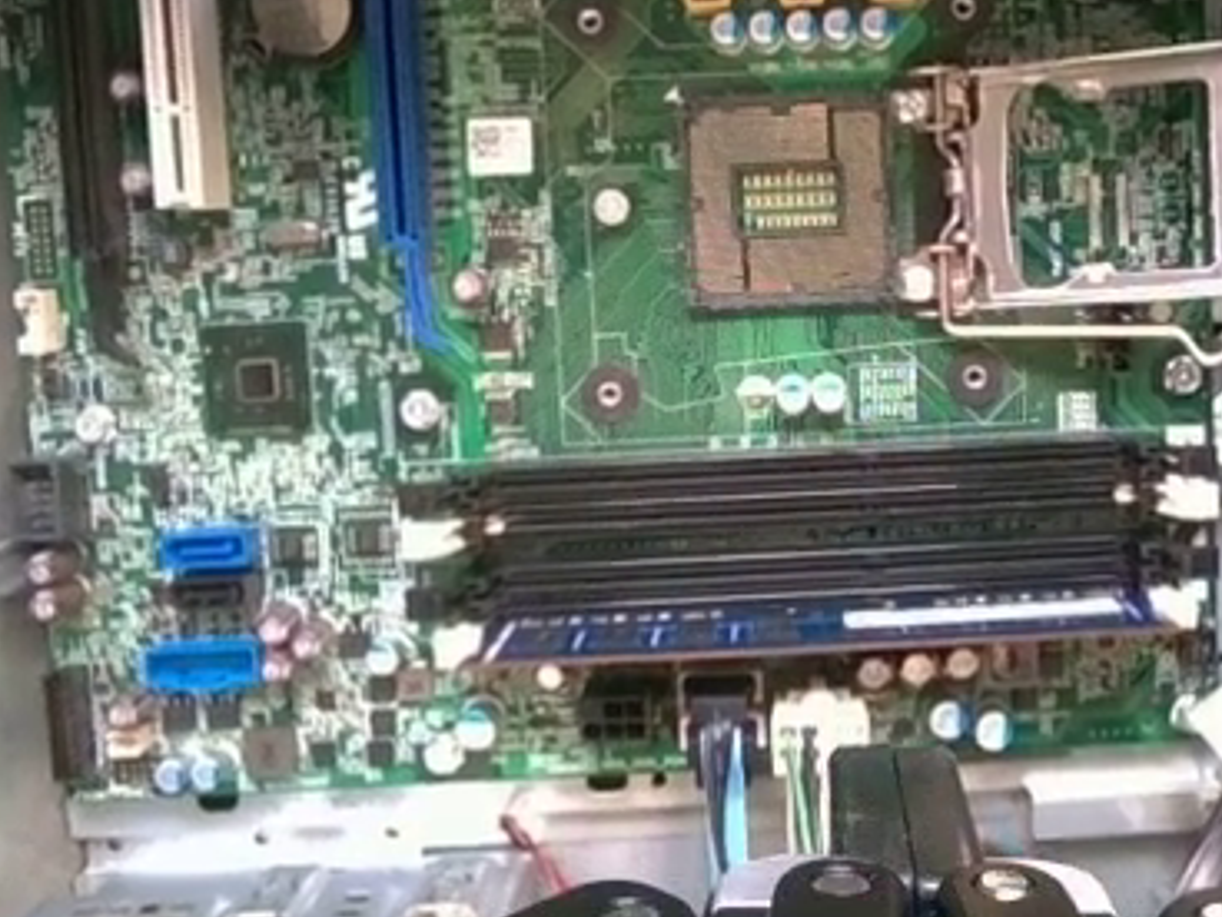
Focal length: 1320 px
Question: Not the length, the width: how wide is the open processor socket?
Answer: Roughly 1.6 inches.

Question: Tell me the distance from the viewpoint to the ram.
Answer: Roughly 10.0 inches.

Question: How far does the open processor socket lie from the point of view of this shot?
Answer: Roughly 10.5 inches.

